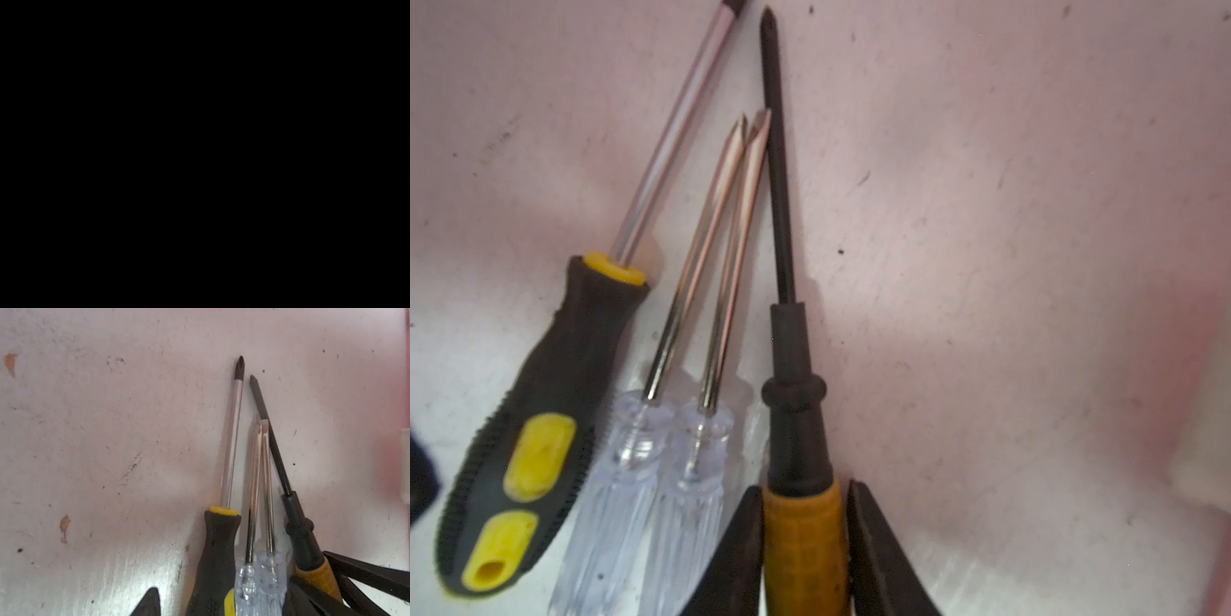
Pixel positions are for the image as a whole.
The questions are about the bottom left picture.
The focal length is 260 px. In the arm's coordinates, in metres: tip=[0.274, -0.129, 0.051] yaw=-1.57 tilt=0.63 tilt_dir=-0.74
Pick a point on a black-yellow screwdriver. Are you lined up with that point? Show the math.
Black-yellow screwdriver: at (208, 591)
Spot straight below the gripper: (180, 561)
Error right in the image ≈ 0.008 m
Error up in the image ≈ -0.008 m
Image right, in the arm's axes = (cos(yaw), sin(yaw)) = (cos(-1.57), sin(-1.57)) = (0.001, -1.000)
Image up, in the arm's axes = (-sin(yaw), cos(yaw)) = (1.000, 0.001)
Move = error right * image right + error up * image up = 0.008 * (0.001, -1.000) + (-0.008) * (1.000, 0.001) = (-0.008, -0.008) m
New position = tip + move = (0.274, -0.129) + (-0.008, -0.008) = (0.266, -0.137) m
Distance to move = sqrt((-0.008)^2 + (-0.008)^2) = 0.011 m
Lined up (within 0.02 m)? 0.011 < 0.02, so yes
